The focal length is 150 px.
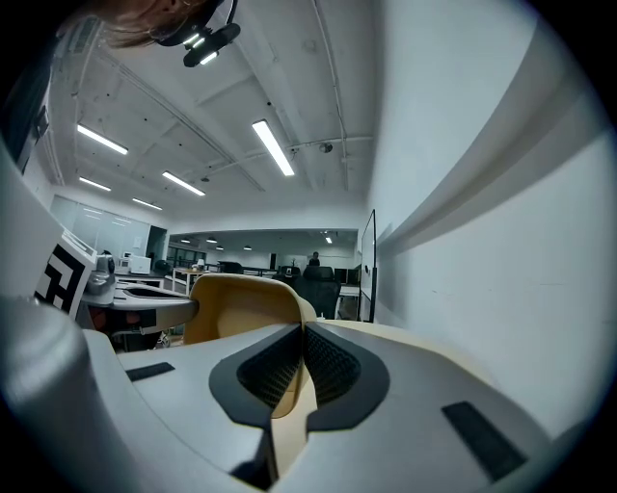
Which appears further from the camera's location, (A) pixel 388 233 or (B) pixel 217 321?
(A) pixel 388 233

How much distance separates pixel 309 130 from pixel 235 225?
3.309 metres

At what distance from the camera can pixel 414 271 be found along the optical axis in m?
1.054

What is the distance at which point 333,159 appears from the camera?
8.544 ft

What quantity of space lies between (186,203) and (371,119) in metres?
6.731

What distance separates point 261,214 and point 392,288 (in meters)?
3.657

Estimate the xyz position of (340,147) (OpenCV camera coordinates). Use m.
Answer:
(0.599, -1.800, 2.278)

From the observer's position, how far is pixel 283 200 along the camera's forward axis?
12.770 feet

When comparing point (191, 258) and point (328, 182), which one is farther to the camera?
point (191, 258)

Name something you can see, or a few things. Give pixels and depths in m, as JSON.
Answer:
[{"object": "container", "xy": [235, 303], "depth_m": 0.153}]

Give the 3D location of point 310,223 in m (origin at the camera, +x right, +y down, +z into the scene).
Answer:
(0.084, -0.594, 3.613)

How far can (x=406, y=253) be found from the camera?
1.252 meters

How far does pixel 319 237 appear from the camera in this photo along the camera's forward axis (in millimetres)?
5393

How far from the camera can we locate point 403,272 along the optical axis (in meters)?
1.290

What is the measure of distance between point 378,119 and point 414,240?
157.6 centimetres

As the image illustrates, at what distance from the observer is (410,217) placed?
2.874 feet

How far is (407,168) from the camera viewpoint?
2.728 ft

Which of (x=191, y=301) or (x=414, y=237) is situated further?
(x=414, y=237)
